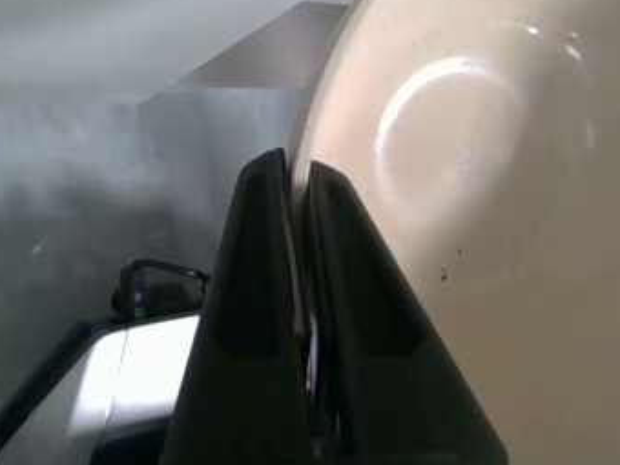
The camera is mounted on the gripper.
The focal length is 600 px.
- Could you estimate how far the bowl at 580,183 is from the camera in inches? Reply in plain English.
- Roughly 7.7 in.
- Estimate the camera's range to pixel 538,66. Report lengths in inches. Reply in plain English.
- Pixel 538,66 sits about 7.3 in away.
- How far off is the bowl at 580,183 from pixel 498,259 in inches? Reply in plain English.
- I'd say 1.4 in.
